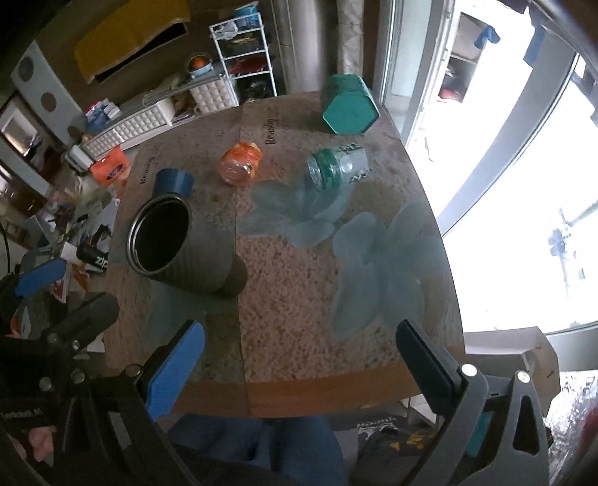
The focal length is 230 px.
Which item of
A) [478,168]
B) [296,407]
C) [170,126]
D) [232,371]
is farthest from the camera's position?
[170,126]

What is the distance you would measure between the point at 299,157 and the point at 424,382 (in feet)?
1.289

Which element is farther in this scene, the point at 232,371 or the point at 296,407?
the point at 232,371

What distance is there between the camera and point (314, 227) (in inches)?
13.42

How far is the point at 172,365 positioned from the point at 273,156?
393mm

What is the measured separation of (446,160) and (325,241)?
145.1 centimetres

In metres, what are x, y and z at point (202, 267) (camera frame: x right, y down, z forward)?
(-0.088, 0.011, 0.189)

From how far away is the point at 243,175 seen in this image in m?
0.347

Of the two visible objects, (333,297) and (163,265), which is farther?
(333,297)

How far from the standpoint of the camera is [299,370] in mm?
277

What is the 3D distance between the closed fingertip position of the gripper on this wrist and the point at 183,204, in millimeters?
136

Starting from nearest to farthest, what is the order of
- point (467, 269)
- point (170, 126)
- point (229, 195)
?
point (229, 195) → point (467, 269) → point (170, 126)

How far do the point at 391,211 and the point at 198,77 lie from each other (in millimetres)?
1736

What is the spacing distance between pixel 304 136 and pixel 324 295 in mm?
305

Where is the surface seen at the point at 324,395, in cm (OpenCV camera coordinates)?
(3.0, 18.6, 26.2)

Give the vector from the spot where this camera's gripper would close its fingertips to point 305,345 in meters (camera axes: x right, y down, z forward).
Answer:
(0.004, 0.083, 0.158)

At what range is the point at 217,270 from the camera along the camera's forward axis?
0.218 meters

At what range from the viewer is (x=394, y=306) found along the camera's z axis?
0.957ft

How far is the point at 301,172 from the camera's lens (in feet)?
1.235

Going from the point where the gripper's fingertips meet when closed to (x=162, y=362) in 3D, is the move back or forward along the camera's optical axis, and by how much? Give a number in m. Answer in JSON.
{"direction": "back", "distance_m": 0.059}

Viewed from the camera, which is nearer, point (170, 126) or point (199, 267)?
point (199, 267)

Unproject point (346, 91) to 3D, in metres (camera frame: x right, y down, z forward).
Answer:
(0.076, -0.278, 0.312)

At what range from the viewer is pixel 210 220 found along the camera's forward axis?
1.195 feet

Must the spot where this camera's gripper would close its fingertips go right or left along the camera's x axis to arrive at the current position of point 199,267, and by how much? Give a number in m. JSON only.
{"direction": "left", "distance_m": 0.090}

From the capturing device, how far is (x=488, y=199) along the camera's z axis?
0.501 metres

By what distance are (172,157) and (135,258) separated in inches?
15.12

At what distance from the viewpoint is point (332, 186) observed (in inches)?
12.82
